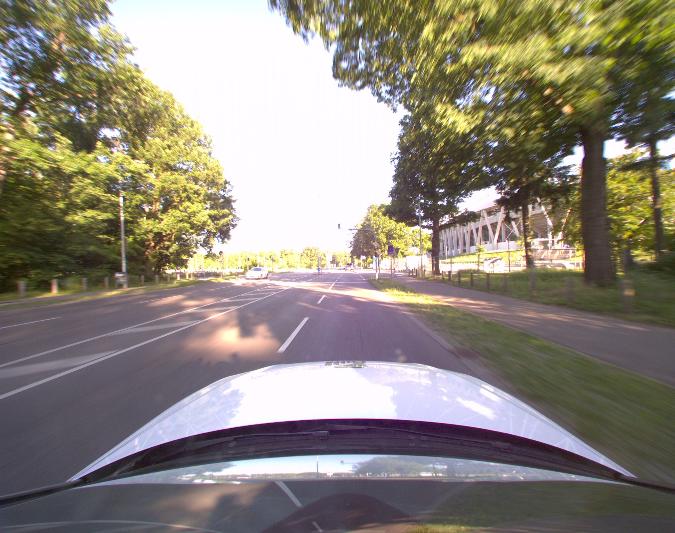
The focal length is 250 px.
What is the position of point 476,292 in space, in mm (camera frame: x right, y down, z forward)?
(6614, 1322, 12391)

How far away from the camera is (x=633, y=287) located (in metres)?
7.30

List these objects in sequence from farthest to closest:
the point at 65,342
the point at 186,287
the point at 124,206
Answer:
the point at 124,206 → the point at 186,287 → the point at 65,342

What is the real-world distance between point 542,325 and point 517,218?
896 inches

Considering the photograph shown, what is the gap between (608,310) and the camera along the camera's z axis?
688cm

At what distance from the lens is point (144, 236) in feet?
78.6

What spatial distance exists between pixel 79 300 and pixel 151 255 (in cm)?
1645

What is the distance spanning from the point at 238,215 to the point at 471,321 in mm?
30087

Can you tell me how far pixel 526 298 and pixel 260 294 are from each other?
1222 centimetres

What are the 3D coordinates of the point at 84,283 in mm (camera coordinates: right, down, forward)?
(-18224, 1315, 17867)

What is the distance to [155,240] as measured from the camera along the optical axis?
25495 mm

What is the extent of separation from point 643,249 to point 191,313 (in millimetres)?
20328

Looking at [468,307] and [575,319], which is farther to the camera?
[468,307]

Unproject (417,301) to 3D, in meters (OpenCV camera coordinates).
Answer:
(3.06, 1.45, 10.27)

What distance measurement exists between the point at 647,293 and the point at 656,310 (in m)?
1.60

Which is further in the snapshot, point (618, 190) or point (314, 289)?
point (618, 190)

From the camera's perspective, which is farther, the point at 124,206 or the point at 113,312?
the point at 124,206

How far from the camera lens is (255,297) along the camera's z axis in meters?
12.3

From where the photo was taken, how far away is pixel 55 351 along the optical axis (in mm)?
4580

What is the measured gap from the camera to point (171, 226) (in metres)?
24.3

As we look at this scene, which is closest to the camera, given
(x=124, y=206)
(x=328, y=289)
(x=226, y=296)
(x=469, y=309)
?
(x=469, y=309)

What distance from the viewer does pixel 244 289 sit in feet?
55.9

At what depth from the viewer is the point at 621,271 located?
10.3m
